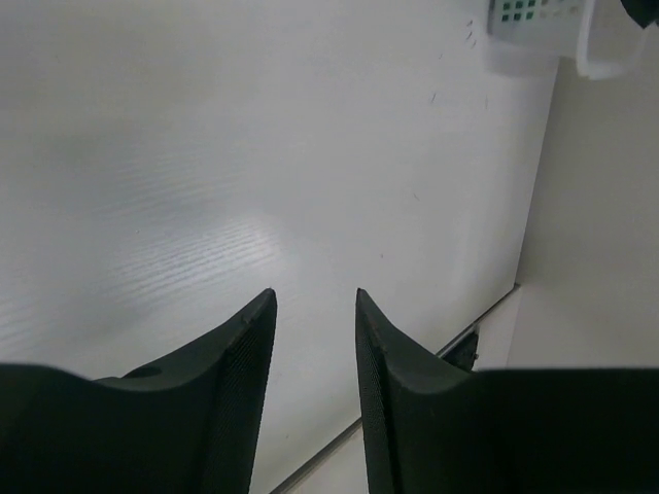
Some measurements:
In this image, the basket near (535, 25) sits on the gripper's right.
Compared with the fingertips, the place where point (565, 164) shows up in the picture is higher.
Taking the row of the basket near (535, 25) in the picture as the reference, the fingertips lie below it.
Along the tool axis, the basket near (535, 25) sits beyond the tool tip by 0.33 m.
